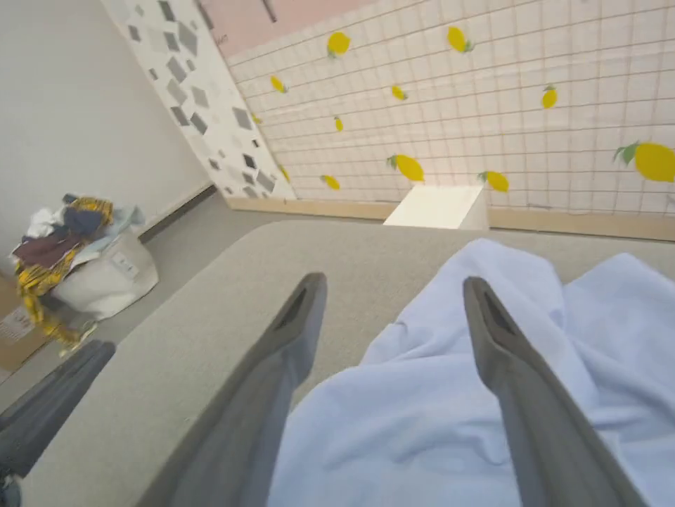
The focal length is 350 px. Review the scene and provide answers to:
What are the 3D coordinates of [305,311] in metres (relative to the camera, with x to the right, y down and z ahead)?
(-0.008, 0.015, 0.090)

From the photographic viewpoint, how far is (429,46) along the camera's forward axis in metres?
0.761

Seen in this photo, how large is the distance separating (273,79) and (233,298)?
0.866 metres

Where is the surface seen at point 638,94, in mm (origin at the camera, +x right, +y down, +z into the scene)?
(566, -303, 573)

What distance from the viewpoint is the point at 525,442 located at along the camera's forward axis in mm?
59

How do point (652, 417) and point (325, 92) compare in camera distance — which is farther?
point (325, 92)

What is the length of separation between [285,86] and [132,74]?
1.196 metres

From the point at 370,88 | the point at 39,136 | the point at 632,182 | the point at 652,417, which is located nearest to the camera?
the point at 652,417

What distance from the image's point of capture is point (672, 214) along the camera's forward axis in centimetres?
65.5

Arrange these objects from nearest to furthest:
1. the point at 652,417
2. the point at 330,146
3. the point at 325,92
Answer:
the point at 652,417, the point at 325,92, the point at 330,146

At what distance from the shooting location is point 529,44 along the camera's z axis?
63.6 centimetres

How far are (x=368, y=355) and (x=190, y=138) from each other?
1639 millimetres

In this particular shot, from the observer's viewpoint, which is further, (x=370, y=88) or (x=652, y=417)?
(x=370, y=88)

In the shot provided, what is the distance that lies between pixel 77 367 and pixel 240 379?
0.921 feet

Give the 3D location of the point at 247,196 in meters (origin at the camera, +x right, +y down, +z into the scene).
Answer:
(-0.422, -0.270, 1.714)

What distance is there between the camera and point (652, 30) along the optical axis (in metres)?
0.507

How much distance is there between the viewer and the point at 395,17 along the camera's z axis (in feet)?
2.507

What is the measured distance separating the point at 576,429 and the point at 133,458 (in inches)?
16.22

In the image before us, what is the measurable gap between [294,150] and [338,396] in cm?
113.4

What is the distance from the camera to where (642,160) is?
0.631 metres

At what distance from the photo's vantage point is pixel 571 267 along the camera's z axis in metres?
0.313

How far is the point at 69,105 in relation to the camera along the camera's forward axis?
66.62 inches

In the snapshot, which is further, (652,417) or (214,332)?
(214,332)
